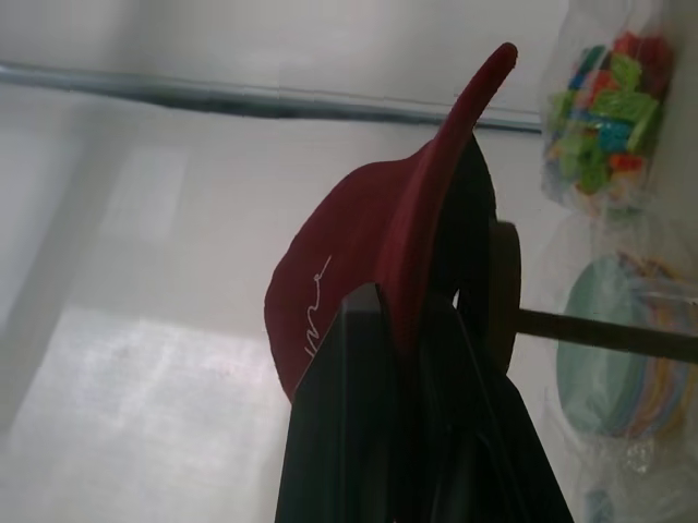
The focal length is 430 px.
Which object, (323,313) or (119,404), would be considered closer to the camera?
(323,313)

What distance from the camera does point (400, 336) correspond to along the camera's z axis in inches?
2.94

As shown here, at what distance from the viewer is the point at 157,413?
0.732 meters

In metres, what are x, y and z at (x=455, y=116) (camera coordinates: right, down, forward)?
(0.021, -0.030, 0.086)

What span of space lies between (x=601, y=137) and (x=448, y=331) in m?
0.595

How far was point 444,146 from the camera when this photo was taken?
0.271 ft

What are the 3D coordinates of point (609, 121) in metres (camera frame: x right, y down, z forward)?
(0.330, -0.181, 0.541)

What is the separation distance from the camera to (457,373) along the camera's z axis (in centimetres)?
6.6

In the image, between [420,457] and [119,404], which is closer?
[420,457]

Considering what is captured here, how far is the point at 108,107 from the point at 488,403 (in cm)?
109.4

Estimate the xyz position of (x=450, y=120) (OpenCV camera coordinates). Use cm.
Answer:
(2.0, -2.9, 8.6)

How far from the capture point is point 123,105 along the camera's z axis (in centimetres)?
93.8

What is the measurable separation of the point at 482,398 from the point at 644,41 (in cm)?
64.4

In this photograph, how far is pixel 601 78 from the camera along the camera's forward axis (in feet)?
1.804

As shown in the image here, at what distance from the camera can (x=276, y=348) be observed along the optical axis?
0.594 feet

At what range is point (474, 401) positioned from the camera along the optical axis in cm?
6.3

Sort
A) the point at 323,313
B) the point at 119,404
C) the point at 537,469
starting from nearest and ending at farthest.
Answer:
the point at 537,469 < the point at 323,313 < the point at 119,404

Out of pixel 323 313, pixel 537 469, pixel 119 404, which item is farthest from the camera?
pixel 119 404

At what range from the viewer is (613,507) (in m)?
0.428

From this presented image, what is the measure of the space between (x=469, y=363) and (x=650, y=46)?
0.633m

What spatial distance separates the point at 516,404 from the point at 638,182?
0.564 m

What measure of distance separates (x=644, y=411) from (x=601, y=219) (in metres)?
0.228

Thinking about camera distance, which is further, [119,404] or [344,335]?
[119,404]
